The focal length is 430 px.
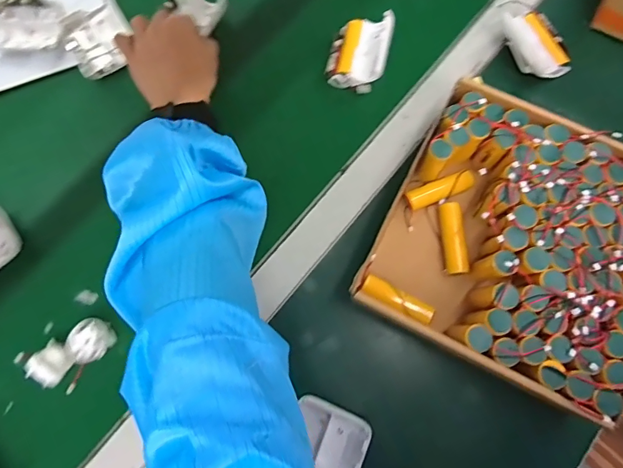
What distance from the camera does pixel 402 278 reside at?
442mm

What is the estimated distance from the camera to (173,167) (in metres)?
0.301

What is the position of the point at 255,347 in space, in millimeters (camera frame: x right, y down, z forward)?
(-36, 73, 293)

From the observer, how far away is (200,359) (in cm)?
26.4

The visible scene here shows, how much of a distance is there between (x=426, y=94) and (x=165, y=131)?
30.3 centimetres

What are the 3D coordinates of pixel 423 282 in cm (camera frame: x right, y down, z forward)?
(11.4, 4.7, 44.0)

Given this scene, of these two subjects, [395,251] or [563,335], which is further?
[395,251]

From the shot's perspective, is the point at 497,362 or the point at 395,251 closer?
the point at 497,362

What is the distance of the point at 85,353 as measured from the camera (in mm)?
417

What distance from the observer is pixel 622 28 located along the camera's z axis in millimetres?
473

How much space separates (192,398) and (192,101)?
248 mm

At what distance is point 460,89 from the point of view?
41.6 centimetres

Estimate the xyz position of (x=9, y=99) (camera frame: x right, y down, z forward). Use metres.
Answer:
(-0.366, -0.164, 0.520)

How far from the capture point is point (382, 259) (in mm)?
446

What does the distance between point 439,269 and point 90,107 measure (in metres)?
0.454

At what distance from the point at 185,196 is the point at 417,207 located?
0.244 metres

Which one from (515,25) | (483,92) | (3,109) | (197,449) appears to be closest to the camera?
(197,449)

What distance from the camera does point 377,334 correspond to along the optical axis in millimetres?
464

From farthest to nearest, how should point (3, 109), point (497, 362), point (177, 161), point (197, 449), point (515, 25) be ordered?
point (3, 109), point (515, 25), point (497, 362), point (177, 161), point (197, 449)

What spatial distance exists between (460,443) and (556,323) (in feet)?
0.536

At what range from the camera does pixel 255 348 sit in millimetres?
292

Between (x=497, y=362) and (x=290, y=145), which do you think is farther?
(x=290, y=145)

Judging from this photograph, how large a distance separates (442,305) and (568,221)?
138 millimetres
